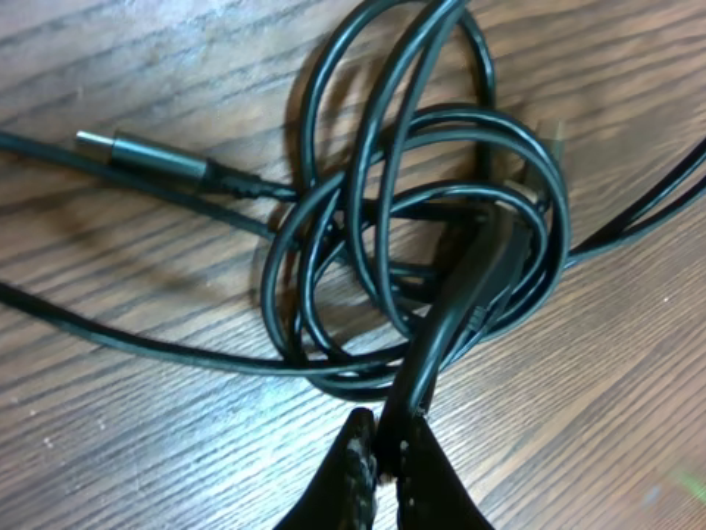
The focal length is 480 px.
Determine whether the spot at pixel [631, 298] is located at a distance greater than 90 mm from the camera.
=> Yes
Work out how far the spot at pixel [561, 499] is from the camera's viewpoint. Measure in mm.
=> It's 221 mm away.
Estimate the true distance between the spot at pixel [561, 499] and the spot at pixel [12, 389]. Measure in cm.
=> About 22.4 cm apart.
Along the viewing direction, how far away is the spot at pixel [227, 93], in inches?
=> 5.1 in from the camera.
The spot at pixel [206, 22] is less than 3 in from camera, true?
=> No
